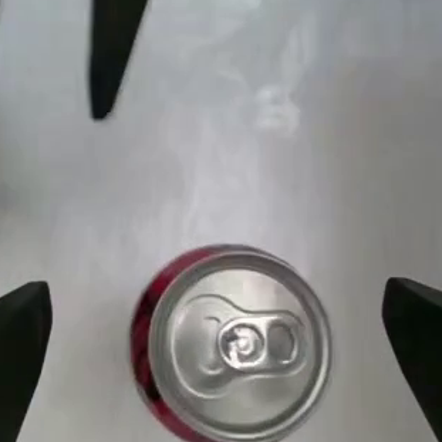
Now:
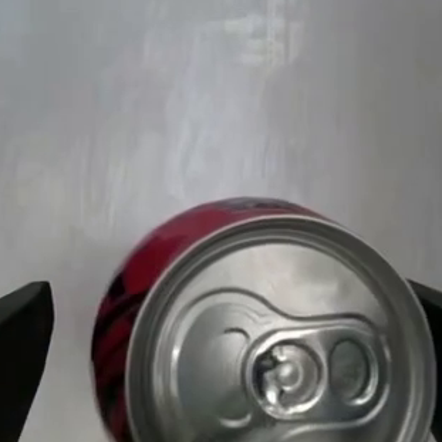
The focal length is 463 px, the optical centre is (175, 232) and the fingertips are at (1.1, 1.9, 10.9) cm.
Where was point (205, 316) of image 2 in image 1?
[194, 310]
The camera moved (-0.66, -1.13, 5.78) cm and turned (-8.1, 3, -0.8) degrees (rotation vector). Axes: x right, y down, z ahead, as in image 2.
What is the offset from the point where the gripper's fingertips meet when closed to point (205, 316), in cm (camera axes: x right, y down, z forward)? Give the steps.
In image 1: (194, 310)
Lens distortion: small
Without the rotation = (194, 310) rotated by (8.1, -3, 0.8) degrees = (169, 244)
Parallax in y = 244 - 316 = -72 px
Pixels from centre = 244 - 232 = 12 px
Depth = (focal length · move down - pixels from centre · move ahead) / parallax = (463 · (-1.13) - 12 · 5.78) / (-72) = (-523.19 - 69.36) / (-72) = -592.55 / (-72) = 8.2 cm
Right of the camera = (x - centre x) · depth / focal length = (205 - 175) · 8.2 / 463 = 0.5 cm
Down from the camera = (y - centre y) · depth / focal length = (316 - 232) · 8.2 / 463 = 1.5 cm
From the fingertips = (right, down, depth) - fingertips = (0.5, 1.5, 8.2) - (1.1, 1.9, 10.9) = (-0.6, -0.4, -2.7) cm
Would closing now pinch that exact spot? maybe
